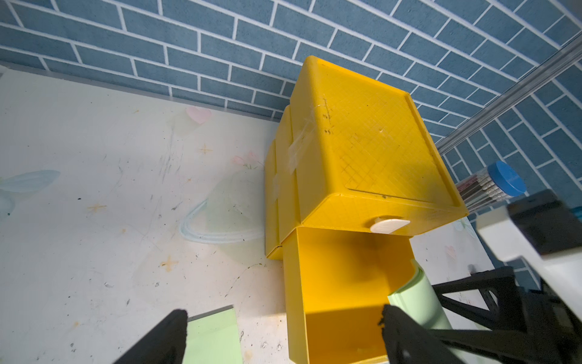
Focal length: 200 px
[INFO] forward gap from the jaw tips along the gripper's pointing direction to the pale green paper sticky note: 0.10 m
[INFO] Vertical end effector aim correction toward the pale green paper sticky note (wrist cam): down
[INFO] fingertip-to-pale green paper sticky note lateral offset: left 0.10 m
